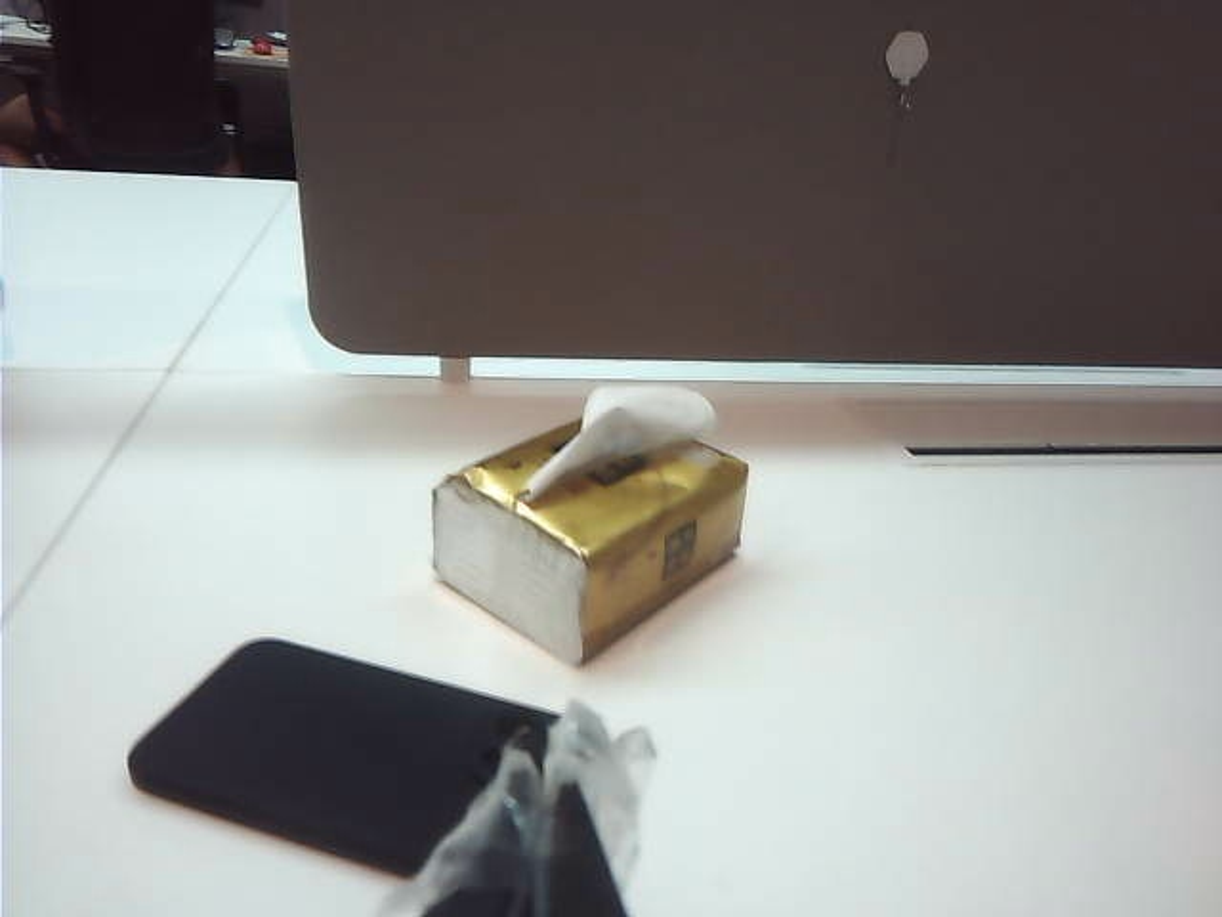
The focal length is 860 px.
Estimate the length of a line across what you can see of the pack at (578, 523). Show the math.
True size ≈ 13.6 cm
Endpoints: (471, 601), (689, 445)
Size in pixels = √((689 − 471)² + (601 − 445)²) = 268 px
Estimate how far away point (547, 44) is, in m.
0.563
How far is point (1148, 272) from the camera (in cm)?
73.7
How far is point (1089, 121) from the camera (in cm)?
66.1
